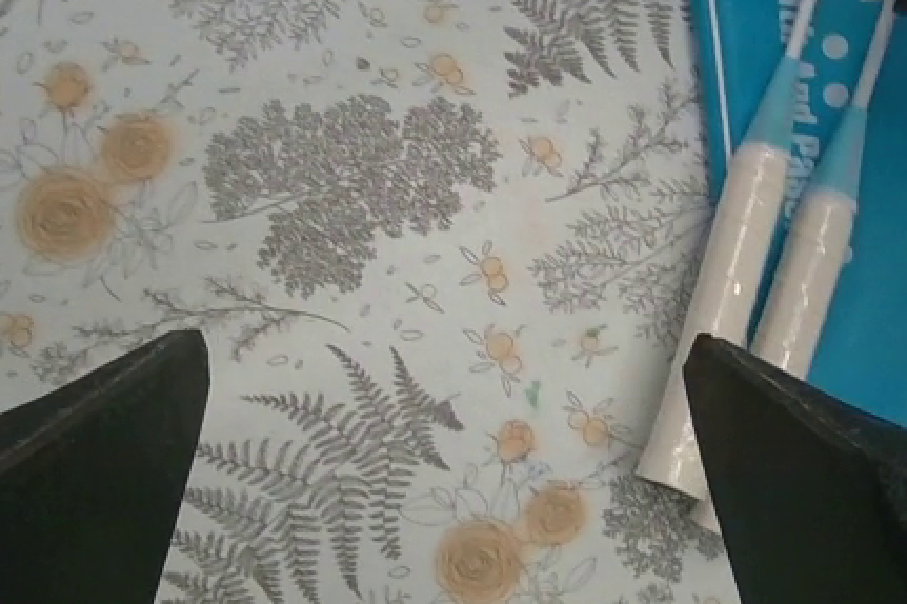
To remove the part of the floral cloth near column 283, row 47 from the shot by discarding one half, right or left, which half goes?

Left.

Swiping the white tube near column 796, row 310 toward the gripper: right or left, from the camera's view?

Left.

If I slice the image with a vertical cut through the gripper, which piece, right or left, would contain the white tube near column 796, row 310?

Right.

